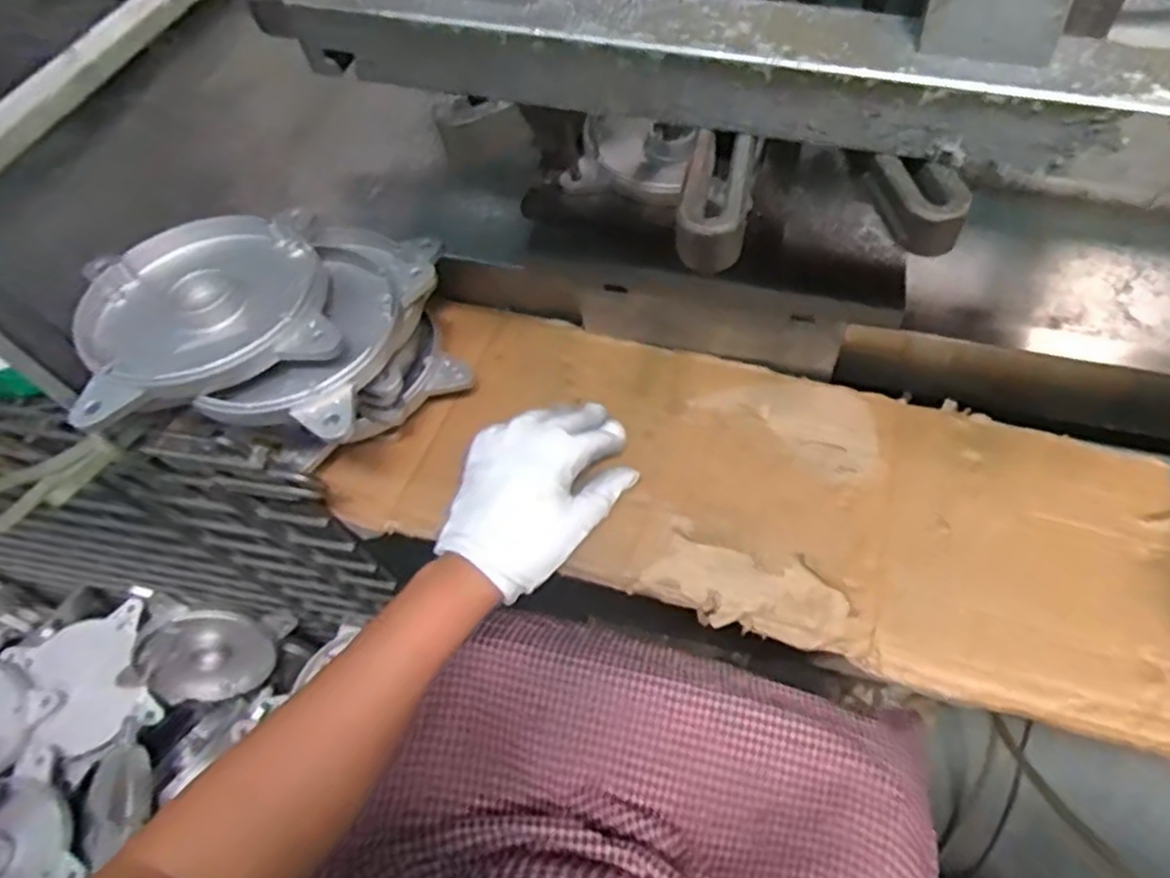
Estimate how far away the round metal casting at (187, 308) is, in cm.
45.6
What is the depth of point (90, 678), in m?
0.78
